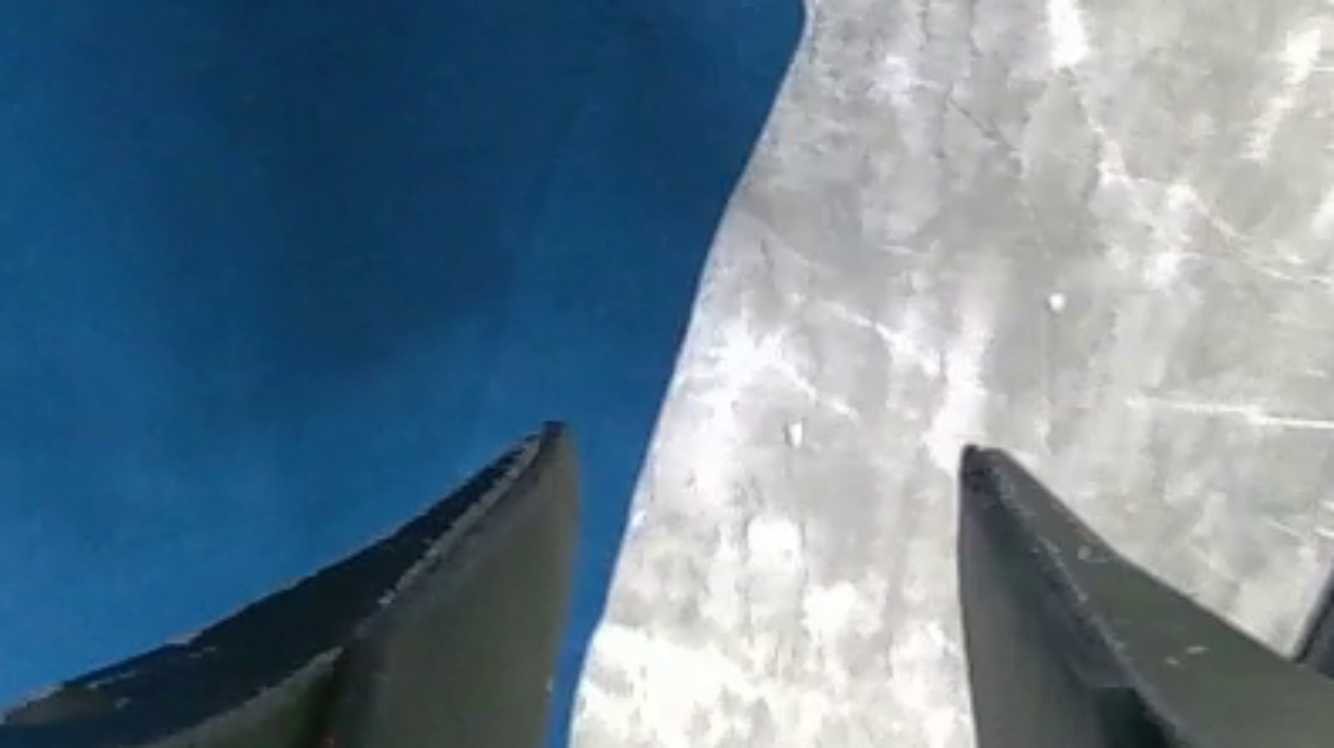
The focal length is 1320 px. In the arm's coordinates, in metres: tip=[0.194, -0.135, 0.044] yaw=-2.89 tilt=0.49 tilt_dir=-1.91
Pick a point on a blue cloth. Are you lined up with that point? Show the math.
Blue cloth: pixel (257, 96)
Spot straight below the gripper: (696, 315)
Error right in the image ≈ -0.050 m
Error up in the image ≈ 0.038 m
Image right, in the arm's axes = (cos(yaw), sin(yaw)) = (cos(-2.89), sin(-2.89)) = (-0.969, -0.249)
Image up, in the arm's axes = (-sin(yaw), cos(yaw)) = (0.249, -0.969)
Move = error right * image right + error up * image up = -0.050 * (-0.969, -0.249) + 0.038 * (0.249, -0.969) = (0.058, -0.024) m
Goal = tip + move = (0.194, -0.135) + (0.058, -0.024) = (0.252, -0.159) m
Length of the move = sqrt(0.058^2 + (-0.024)^2) = 0.063 m
Lined up (within 0.02 m)? 0.063 >= 0.02, so no
